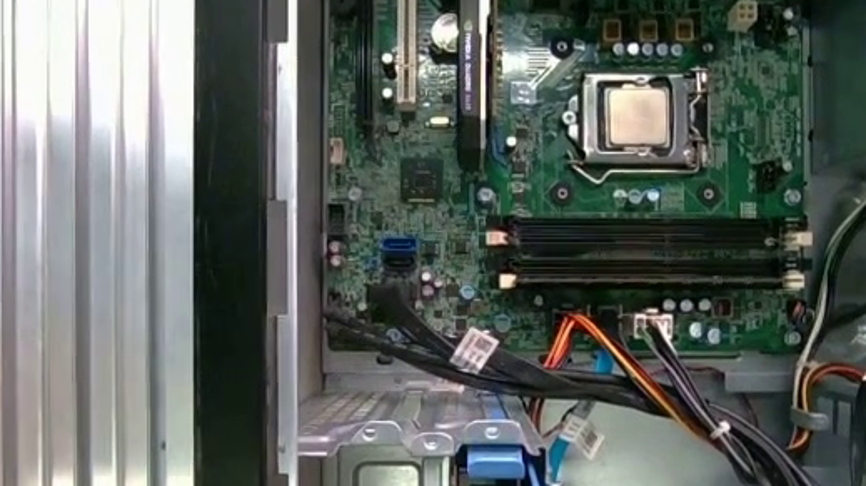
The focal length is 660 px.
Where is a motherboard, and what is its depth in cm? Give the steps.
Position in the image: (568, 81)
Edge pixels: (329, 128), (805, 128)
Span in pixels = 805 - 329 = 476 px
Real span ~ 24.4 cm
Distance from the camera = focal length * real span / span in pixels = 660 * 24.4 / 476 = 33.8 cm
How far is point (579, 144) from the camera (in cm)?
33.4
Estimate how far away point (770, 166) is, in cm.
32.9
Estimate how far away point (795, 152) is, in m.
0.338
